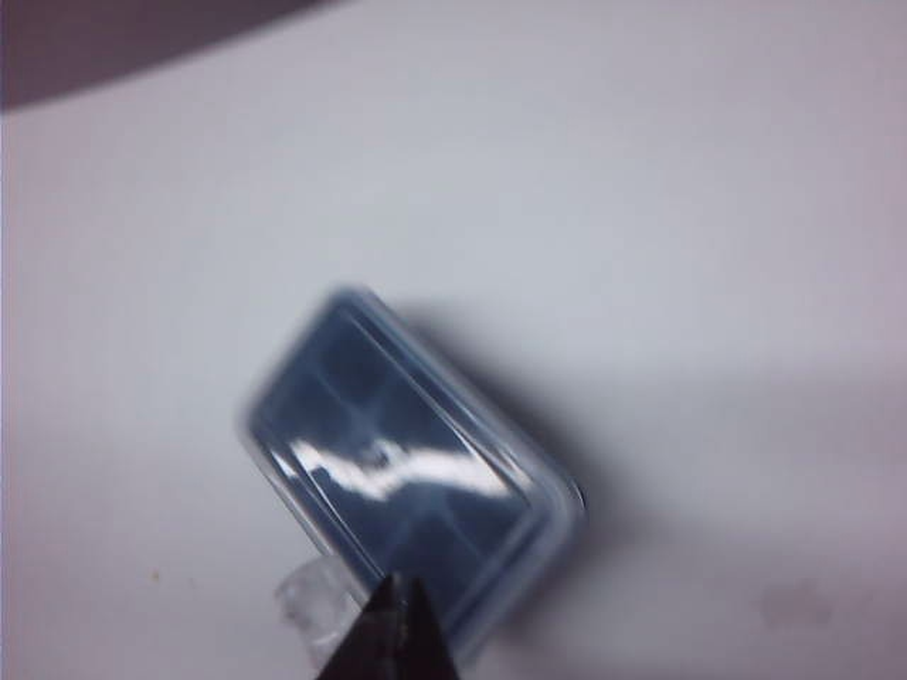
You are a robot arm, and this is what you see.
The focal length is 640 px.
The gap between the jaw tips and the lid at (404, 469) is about 95 mm.
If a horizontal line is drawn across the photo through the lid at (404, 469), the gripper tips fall below it.
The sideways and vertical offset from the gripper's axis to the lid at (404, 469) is 10 mm left and 51 mm down.
